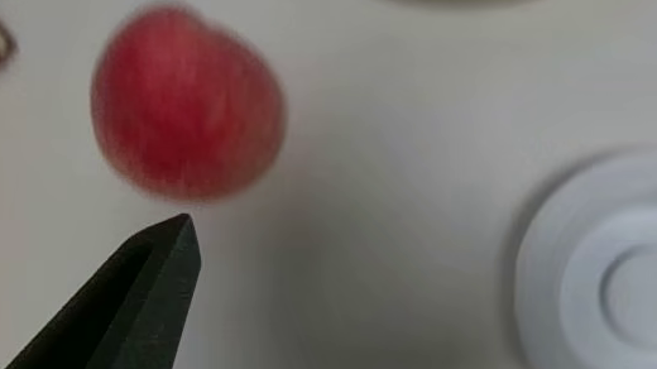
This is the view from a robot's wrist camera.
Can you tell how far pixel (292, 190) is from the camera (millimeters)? approx. 345 millimeters
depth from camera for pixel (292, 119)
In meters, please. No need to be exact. approx. 0.35 meters
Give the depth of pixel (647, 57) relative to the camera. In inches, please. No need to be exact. approx. 13 inches
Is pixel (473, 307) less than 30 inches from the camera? yes
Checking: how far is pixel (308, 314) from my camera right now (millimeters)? approx. 329 millimeters
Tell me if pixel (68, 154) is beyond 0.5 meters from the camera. no
